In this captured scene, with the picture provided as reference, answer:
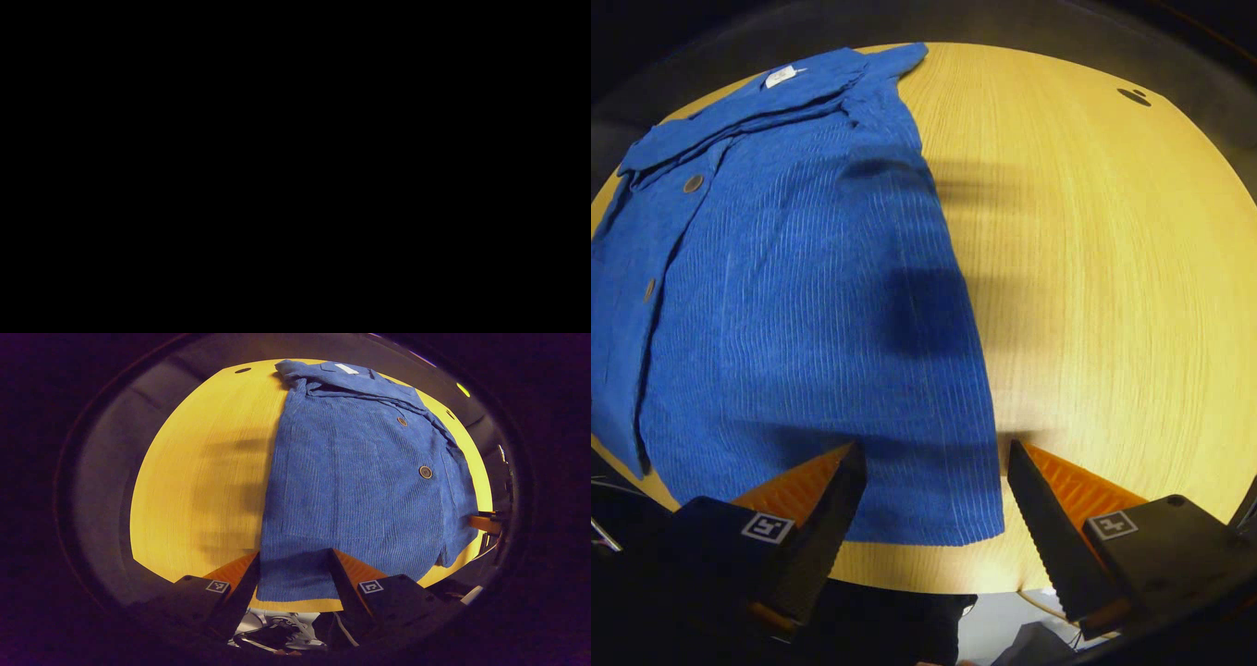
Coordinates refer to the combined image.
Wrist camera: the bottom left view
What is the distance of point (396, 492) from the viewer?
15.1cm

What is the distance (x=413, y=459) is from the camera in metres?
0.15

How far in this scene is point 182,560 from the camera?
14.6 centimetres

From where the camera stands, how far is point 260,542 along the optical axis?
14.4 centimetres

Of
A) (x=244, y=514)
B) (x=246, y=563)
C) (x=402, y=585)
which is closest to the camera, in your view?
(x=402, y=585)

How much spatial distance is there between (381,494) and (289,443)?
127mm

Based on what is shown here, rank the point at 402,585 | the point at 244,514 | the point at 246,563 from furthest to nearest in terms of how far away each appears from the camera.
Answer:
the point at 244,514, the point at 246,563, the point at 402,585

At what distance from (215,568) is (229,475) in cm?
13.0

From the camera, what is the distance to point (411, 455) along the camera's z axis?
15.5 centimetres

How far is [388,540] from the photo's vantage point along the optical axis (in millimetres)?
142

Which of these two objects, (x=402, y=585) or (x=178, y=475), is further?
(x=178, y=475)

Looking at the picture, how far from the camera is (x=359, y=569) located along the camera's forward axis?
0.10 meters

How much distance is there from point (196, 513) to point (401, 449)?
0.30 meters

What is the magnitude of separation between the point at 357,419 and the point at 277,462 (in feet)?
0.48

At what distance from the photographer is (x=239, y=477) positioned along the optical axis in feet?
0.53

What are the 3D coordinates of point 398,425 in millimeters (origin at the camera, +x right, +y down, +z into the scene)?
(166, -141, 163)

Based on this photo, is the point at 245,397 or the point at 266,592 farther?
the point at 245,397

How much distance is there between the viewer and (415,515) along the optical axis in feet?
0.47

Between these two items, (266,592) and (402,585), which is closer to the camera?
(402,585)

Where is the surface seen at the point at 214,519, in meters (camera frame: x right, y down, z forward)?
(-0.096, 0.022, 0.155)

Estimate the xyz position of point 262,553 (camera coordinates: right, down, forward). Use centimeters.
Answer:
(-3.4, 5.7, 13.9)

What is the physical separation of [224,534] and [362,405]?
29.7 cm

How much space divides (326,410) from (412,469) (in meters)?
0.16
